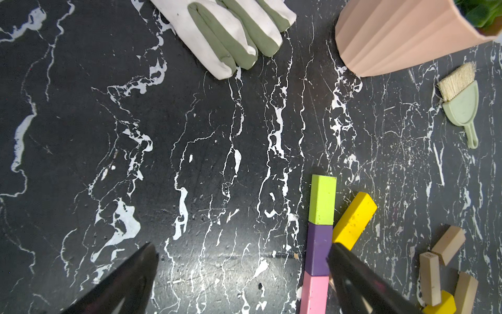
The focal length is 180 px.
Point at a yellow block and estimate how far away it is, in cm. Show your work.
Position in the image: (356, 217)
Opposite edges: (343, 214), (365, 227)
Span in pixels = √((365 - 343)² + (227 - 214)²) = 26 px
Actual span ≈ 3.6 cm
Depth = focal length × actual span / span in pixels = 180 × 3.6 / 26 = 24.9 cm
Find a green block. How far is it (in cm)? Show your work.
Position in the image: (323, 189)
Opposite edges: (320, 224), (324, 176)
Span in pixels = √((324 - 320)² + (224 - 176)²) = 48 px
Actual span ≈ 6.0 cm
Depth = focal length × actual span / span in pixels = 180 × 6.0 / 48 = 22.5 cm
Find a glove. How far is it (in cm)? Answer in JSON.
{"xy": [208, 23], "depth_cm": 20.1}
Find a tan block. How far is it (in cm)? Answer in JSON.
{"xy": [452, 240], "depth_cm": 31.7}
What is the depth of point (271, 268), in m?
0.22
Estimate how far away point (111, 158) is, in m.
0.17
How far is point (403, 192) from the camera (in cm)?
30.2
